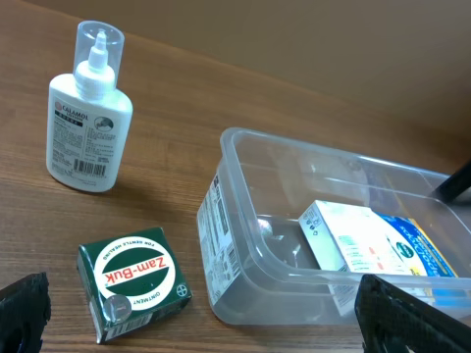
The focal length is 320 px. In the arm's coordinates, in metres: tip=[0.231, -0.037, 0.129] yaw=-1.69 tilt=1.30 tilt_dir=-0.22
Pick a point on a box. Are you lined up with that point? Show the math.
Box: pixel (137, 290)
Spot straight below the gripper: below the image
Offset right in the image ≈ -0.004 m
Offset up in the image ≈ 0.056 m
Image right, in the arm's axes = (cos(yaw), sin(yaw)) = (cos(-1.69), sin(-1.69)) = (-0.119, -0.993)
Image up, in the arm's axes = (-sin(yaw), cos(yaw)) = (0.993, -0.119)
Move = offset right * image right + offset up * image up = -0.004 * (-0.119, -0.993) + 0.056 * (0.993, -0.119) = (0.056, -0.003) m
Goal = tip + move = (0.231, -0.037) + (0.056, -0.003) = (0.287, -0.040) m
Length of the move = sqrt(0.056^2 + (-0.003)^2) = 0.056 m
Lined up (within 0.02 m)? 0.056 >= 0.02, so no
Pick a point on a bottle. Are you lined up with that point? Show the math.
Bottle: pixel (89, 116)
Spot straight below the gripper: below the image
Offset right in the image ≈ -0.066 m
Offset up in the image ≈ 0.150 m
Image right, in the arm's axes = (cos(yaw), sin(yaw)) = (cos(-1.69), sin(-1.69)) = (-0.119, -0.993)
Image up, in the arm's axes = (-sin(yaw), cos(yaw)) = (0.993, -0.119)
Move = offset right * image right + offset up * image up = -0.066 * (-0.119, -0.993) + 0.150 * (0.993, -0.119) = (0.157, 0.048) m
Goal = tip + move = (0.231, -0.037) + (0.157, 0.048) = (0.388, 0.011) m
Length of the move = sqrt(0.157^2 + 0.048^2) = 0.164 m
Lined up (within 0.02 m)? 0.164 >= 0.02, so no
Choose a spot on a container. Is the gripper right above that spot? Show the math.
Container: pixel (279, 172)
Spot straight below the gripper: below the image
Offset right in the image ≈ 0.102 m
Offset up in the image ≈ 0.175 m
Image right, in the arm's axes = (cos(yaw), sin(yaw)) = (cos(-1.69), sin(-1.69)) = (-0.119, -0.993)
Image up, in the arm's axes = (-sin(yaw), cos(yaw)) = (0.993, -0.119)
Move = offset right * image right + offset up * image up = 0.102 * (-0.119, -0.993) + 0.175 * (0.993, -0.119) = (0.162, -0.122) m
Goal = tip + move = (0.231, -0.037) + (0.162, -0.122) = (0.393, -0.159) m
Length of the move = sqrt(0.162^2 + (-0.122)^2) = 0.203 m
Lined up (within 0.02 m)? 0.203 >= 0.02, so no
